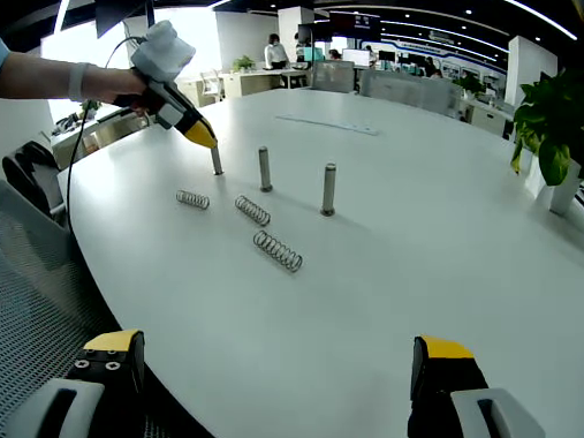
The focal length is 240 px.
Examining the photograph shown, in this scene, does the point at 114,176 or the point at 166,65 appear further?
the point at 114,176

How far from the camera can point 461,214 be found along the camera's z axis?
272 millimetres

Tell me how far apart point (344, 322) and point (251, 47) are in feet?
18.877

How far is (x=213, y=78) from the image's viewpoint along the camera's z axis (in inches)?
155.84

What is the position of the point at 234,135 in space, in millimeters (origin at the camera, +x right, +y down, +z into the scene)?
(-130, -192, 526)

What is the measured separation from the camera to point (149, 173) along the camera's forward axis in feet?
1.273

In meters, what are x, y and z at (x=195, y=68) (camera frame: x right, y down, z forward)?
(-1.853, -3.004, 3.891)

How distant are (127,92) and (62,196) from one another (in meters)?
0.330

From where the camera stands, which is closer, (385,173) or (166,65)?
(166,65)

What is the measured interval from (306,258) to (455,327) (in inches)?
5.88

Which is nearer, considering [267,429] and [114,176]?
[267,429]

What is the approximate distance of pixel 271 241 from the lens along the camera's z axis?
0.736ft

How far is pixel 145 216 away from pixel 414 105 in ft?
3.779

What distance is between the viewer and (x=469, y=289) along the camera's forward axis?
0.180 m

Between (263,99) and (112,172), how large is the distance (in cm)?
68.8

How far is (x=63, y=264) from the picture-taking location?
221mm

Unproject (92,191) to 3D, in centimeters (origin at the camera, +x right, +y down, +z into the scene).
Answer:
(-37.7, -5.3, 34.8)

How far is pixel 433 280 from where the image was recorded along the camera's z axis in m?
0.194

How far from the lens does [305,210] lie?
11.11 inches

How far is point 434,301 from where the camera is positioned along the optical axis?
0.176 metres

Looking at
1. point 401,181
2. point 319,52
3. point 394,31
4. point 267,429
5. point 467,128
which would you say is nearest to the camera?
point 267,429

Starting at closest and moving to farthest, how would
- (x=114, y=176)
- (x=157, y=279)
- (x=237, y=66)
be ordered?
(x=157, y=279) → (x=114, y=176) → (x=237, y=66)

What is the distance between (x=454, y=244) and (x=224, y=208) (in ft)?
0.905
